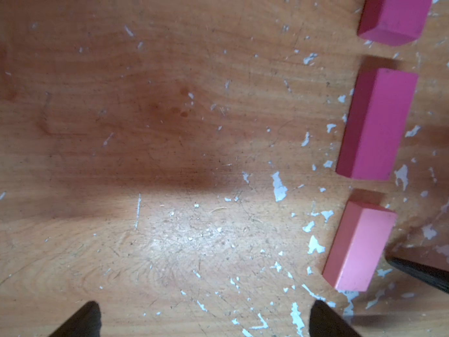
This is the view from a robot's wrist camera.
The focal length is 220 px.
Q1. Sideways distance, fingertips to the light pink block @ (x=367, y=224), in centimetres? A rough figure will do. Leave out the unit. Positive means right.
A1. 11

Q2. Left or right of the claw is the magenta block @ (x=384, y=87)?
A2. right

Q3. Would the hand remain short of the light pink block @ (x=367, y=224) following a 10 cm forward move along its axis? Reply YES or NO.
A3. NO.

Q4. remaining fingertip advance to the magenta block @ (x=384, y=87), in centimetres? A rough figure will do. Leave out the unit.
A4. 7

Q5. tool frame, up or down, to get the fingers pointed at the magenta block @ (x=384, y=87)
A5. up

